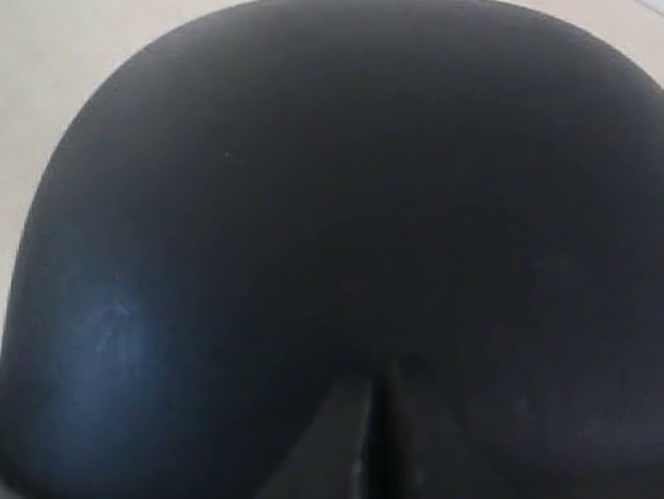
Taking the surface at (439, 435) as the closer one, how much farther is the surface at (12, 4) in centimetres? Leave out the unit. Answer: 60.4
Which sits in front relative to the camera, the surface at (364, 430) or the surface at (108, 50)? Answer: surface at (364, 430)
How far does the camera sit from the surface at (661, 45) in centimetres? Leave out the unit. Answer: 59.1
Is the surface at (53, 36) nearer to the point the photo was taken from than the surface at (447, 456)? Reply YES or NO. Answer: NO
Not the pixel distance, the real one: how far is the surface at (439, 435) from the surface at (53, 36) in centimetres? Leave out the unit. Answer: 66.2
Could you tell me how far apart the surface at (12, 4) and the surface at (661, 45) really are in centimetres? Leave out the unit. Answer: 54.2
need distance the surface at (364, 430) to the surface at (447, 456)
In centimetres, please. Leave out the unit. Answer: 1.1
